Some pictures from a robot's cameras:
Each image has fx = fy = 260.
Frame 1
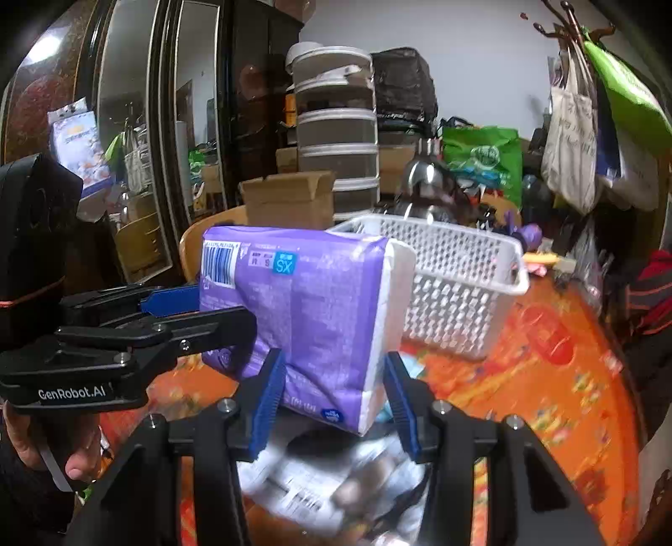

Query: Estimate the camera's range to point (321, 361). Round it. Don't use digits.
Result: eleven centimetres
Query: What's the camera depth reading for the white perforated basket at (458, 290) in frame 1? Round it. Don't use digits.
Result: twenty-six centimetres
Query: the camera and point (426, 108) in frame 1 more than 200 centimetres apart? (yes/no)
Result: no
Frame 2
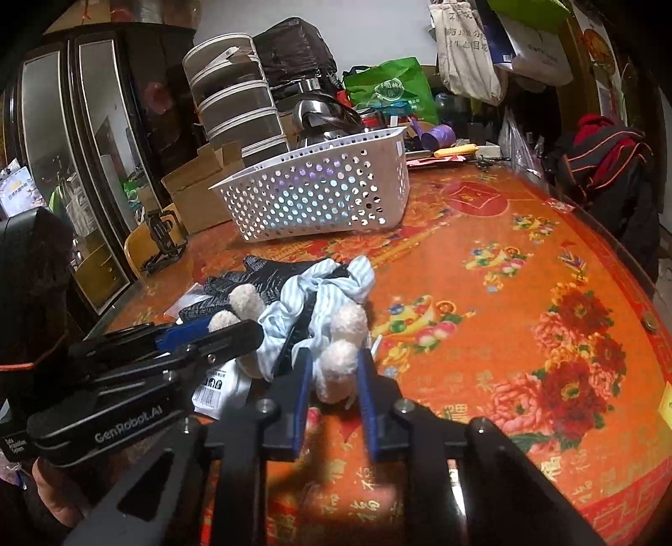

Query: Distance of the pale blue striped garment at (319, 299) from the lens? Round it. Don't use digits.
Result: sixteen centimetres
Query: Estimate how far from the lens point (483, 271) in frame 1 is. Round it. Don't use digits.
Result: forty-one centimetres
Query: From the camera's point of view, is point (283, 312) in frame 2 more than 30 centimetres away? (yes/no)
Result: no
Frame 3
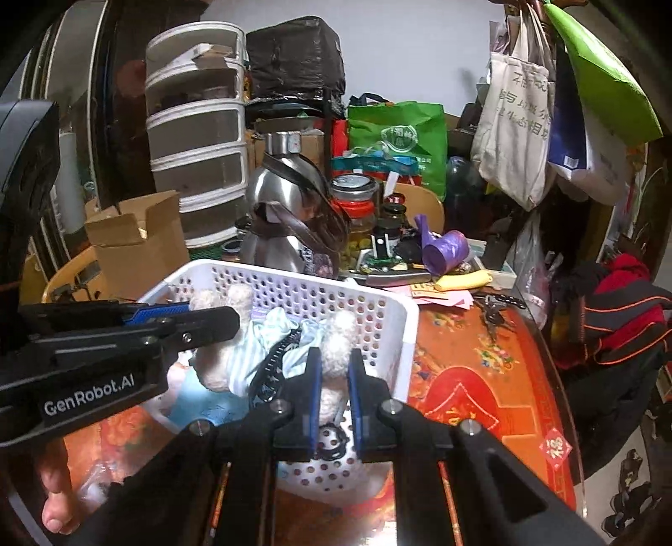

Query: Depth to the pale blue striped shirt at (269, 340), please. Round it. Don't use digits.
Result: fifteen centimetres
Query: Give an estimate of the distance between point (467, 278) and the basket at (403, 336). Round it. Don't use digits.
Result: thirty-one centimetres
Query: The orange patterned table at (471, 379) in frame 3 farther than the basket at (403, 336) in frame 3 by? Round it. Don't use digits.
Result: nine centimetres
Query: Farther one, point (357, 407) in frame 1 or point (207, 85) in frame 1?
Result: point (207, 85) in frame 1
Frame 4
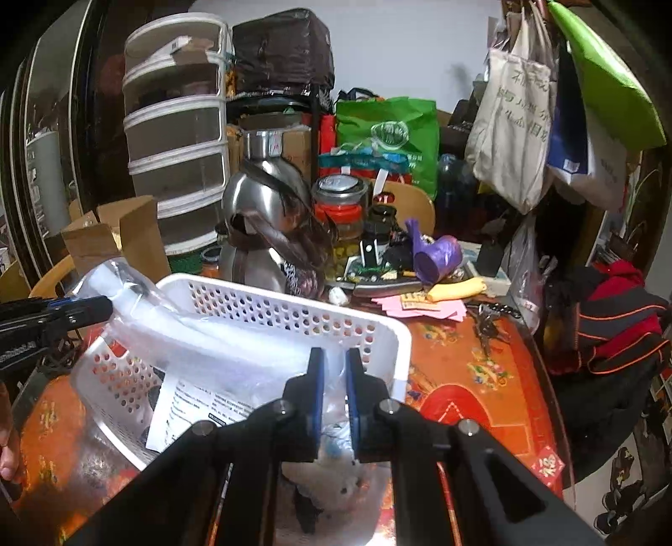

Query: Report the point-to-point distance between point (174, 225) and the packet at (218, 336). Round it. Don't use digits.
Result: forty-two centimetres
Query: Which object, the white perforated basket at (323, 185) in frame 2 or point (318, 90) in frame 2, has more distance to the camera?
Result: point (318, 90) in frame 2
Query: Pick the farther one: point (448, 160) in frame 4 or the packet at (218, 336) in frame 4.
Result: point (448, 160) in frame 4
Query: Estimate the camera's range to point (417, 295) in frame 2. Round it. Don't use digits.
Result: twenty-two centimetres
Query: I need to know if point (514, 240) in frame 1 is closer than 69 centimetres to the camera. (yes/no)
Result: yes
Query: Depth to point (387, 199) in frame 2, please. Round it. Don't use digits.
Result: thirty centimetres
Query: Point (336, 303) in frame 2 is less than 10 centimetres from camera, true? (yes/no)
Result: no
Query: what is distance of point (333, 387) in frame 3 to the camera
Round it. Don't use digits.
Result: twelve centimetres
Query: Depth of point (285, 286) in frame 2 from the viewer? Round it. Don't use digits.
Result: seventeen centimetres
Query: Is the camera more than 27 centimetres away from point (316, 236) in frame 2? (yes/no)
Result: yes
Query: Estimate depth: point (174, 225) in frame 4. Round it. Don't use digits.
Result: forty-five centimetres
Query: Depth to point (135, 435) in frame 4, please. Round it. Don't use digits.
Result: nineteen centimetres
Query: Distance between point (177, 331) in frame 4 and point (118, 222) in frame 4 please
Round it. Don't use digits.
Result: twenty-nine centimetres
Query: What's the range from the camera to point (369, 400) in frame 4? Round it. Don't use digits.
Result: nine centimetres
